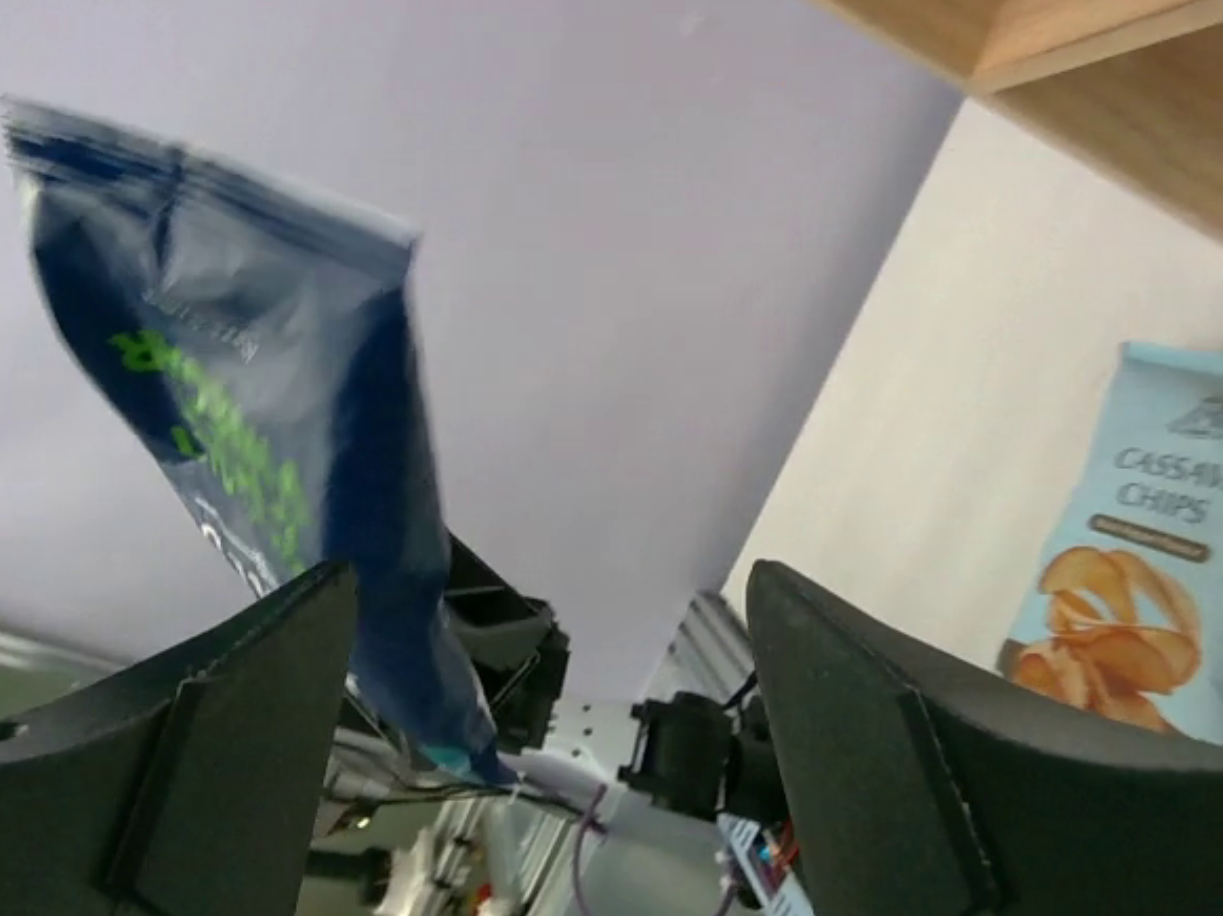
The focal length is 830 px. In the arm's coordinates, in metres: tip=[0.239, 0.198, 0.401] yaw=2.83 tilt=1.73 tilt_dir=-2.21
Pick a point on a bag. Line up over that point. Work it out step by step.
Bag: pixel (255, 431)
Where the gripper would land: right of the picture
Gap right in the picture ≈ -0.012 m
Gap up in the picture ≈ 0.024 m
Picture right, in the arm's axes = (cos(yaw), sin(yaw)) = (cos(2.83), sin(2.83)) = (-0.952, 0.307)
Picture up, in the arm's axes = (-sin(yaw), cos(yaw)) = (-0.307, -0.952)
Move = gap right × picture right + gap up × picture up = -0.012 × (-0.952, 0.307) + 0.024 × (-0.307, -0.952) = (0.004, -0.027) m
Goal = tip + move = (0.239, 0.198) + (0.004, -0.027) = (0.243, 0.171) m
Distance to move = √(0.004² + (-0.027)²) = 0.027 m
Lined up to begin with (within 0.02 m)? 0.027 ≥ 0.02, so no
